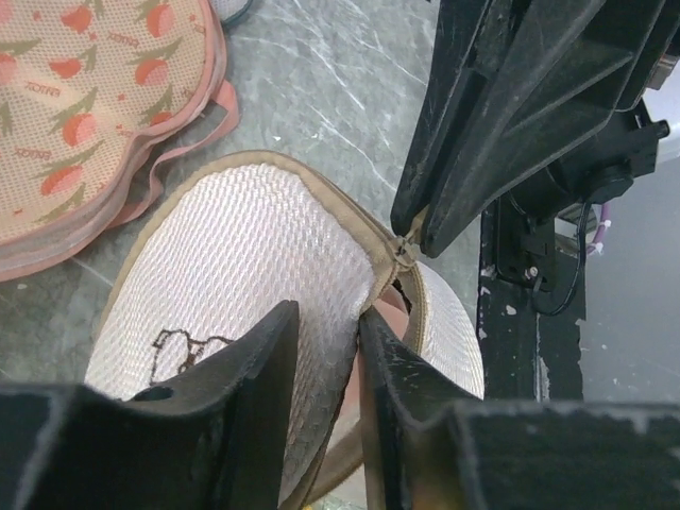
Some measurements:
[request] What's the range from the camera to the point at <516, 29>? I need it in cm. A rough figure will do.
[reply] 11
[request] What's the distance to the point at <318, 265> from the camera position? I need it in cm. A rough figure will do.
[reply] 15
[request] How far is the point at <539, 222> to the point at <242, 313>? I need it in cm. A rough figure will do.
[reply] 38
